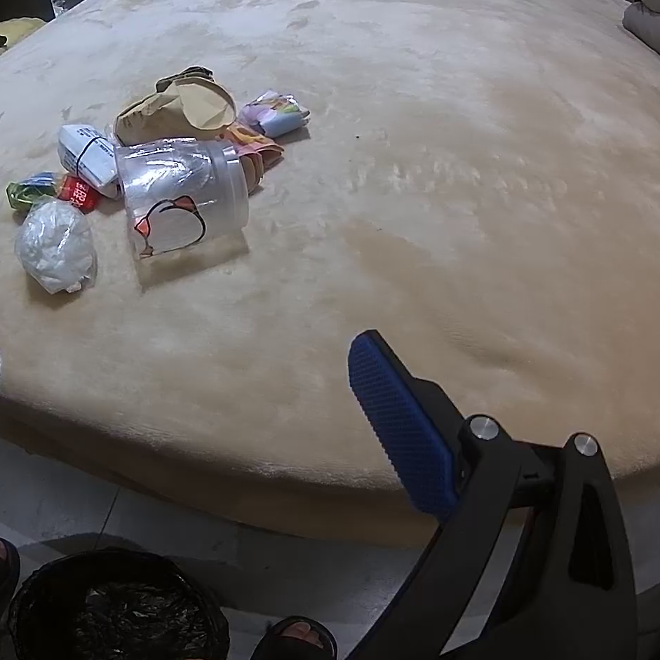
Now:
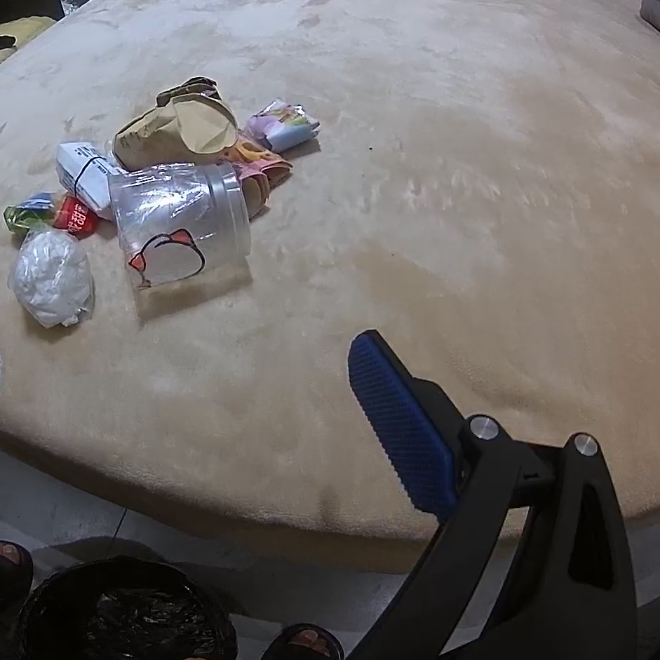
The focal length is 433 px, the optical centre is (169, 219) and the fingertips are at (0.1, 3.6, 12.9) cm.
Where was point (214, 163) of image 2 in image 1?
[214, 139]
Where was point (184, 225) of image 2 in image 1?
[187, 192]
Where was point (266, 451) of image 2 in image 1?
[267, 405]
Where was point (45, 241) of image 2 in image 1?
[51, 210]
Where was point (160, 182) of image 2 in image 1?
[165, 153]
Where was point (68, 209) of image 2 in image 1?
[70, 186]
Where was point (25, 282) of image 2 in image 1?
[32, 247]
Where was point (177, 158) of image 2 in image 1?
[179, 134]
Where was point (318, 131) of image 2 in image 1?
[308, 120]
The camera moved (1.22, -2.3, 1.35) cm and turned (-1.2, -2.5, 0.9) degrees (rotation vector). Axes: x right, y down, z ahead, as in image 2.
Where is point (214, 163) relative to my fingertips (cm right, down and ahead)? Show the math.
In image 1: (214, 139)
Lens distortion: small
With the camera's turn undone = (214, 139) rotated by (1.2, 2.5, -0.9) degrees = (232, 128)
Shift in y = 128 − 163 = -35 px
Pixels from centre = 128 − 219 = -91 px
Depth = (focal length × move down − pixels from centre × move ahead) / shift = (433 × (-2.3) − (-91) × 1.35) / (-35) = (-995.9 − (-122.85)) / (-35) = -873.05 / (-35) = 24.9 cm
Right of the camera = (x − centre x) × depth / focal length = (214 − 169) × 24.9 / 433 = 2.6 cm
Down from the camera = (y − centre y) × depth / focal length = (163 − 219) × 24.9 / 433 = -3.2 cm
From the fingertips = (right, down, depth) − fingertips = (2.6, -3.2, 24.9) − (0.1, 3.6, 12.9) = (2.5, -6.8, 12.0) cm
Between the fingers? no
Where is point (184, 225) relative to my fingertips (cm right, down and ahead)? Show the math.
In image 1: (187, 192)
Lens distortion: small
With the camera's turn undone = (187, 192) rotated by (1.2, 2.5, -0.9) degrees = (206, 182)
Shift in y = 182 − 225 = -43 px
Pixels from centre = 182 − 219 = -37 px
Depth = (focal length × move down − pixels from centre × move ahead) / shift = (433 × (-2.3) − (-37) × 1.35) / (-43) = (-995.9 − (-49.95)) / (-43) = -945.95 / (-43) = 22.0 cm
Right of the camera = (x − centre x) × depth / focal length = (184 − 169) × 22.0 / 433 = 0.8 cm
Down from the camera = (y − centre y) × depth / focal length = (225 − 219) × 22.0 / 433 = 0.3 cm
From the fingertips = (right, down, depth) − fingertips = (0.8, 0.3, 22.0) − (0.1, 3.6, 12.9) = (0.7, -3.3, 9.1) cm
Between the fingers? no
